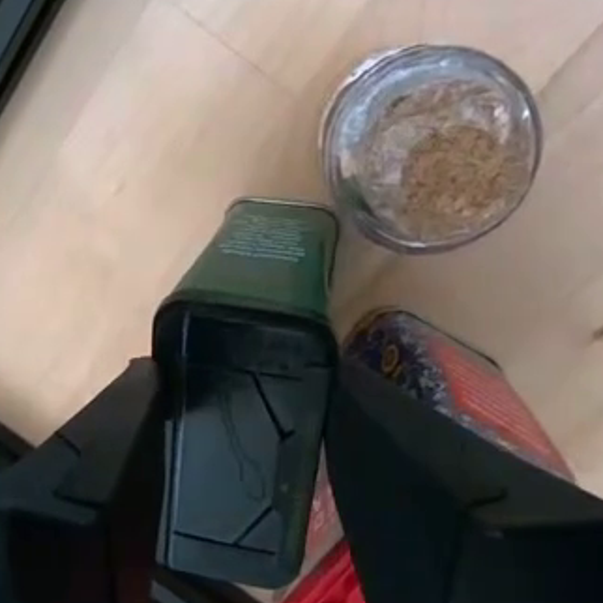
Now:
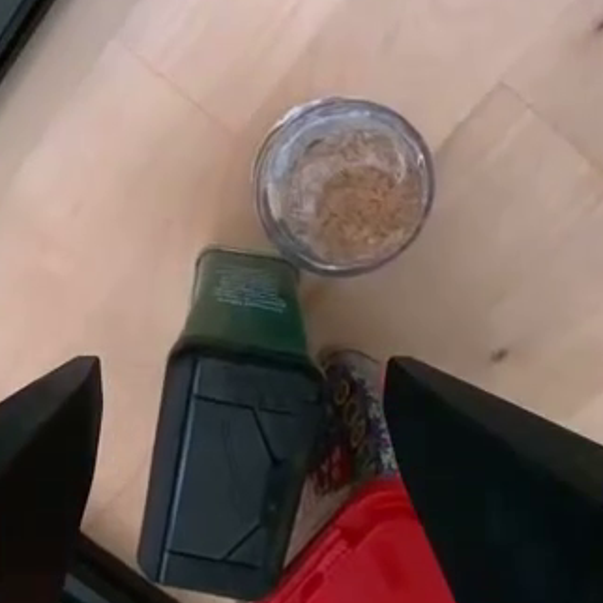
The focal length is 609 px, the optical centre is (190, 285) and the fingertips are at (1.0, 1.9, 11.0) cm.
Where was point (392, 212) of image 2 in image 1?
[492, 178]
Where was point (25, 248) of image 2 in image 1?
[70, 228]
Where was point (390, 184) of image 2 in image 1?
[490, 145]
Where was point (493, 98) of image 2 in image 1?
[601, 35]
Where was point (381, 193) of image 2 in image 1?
[478, 157]
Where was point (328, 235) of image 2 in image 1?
[415, 208]
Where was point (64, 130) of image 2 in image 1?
[108, 97]
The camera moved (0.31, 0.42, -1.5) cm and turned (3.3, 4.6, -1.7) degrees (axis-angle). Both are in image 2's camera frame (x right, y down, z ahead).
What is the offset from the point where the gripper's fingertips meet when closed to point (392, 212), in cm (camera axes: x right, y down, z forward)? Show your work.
Match in image 1: (492, 178)
Lens distortion: small
Without the rotation = (492, 178) rotated by (-3.3, -4.6, 1.7) degrees = (434, 225)
Parallax in x = 434 − 392 = 42 px
Pixels from centre = 434 − 190 = 244 px
Depth = (focal length × move right − pixels from centre × move ahead) ÷ parallax = (609 × 0.31 − 244 × (-1.5)) ÷ 42 = (188.79 − (-366)) ÷ 42 = 554.79 ÷ 42 = 13.2 cm
Right of the camera = (x − centre x) × depth ÷ focal length = (392 − 190) × 13.2 ÷ 609 = 4.4 cm
Down from the camera = (y − centre y) × depth ÷ focal length = (212 − 285) × 13.2 ÷ 609 = -1.6 cm
Offset = (right, down, depth) − fingertips = (4.4, -1.6, 13.2) − (1.0, 1.9, 11.0) = (3.4, -3.5, 2.2) cm
If I closed now, would that point be between the fingertips? no
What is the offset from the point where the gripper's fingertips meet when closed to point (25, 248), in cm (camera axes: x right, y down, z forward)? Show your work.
Match in image 1: (70, 228)
Lens distortion: small, but the point shifts too little to triangulate reliably
Depth by eye ≈ 19.7 cm
Right of the camera = (x − centre x) × depth ÷ focal length = (25 − 190) × 19.7 ÷ 609 = -5.3 cm
Down from the camera = (y − centre y) × depth ÷ focal length = (248 − 285) × 19.7 ÷ 609 = -1.2 cm
Offset = (right, down, depth) − fingertips = (-5.3, -1.2, 19.7) − (1.0, 1.9, 11.0) = (-6.3, -3.1, 8.7) cm
If I closed now, would that point be between the fingertips? no
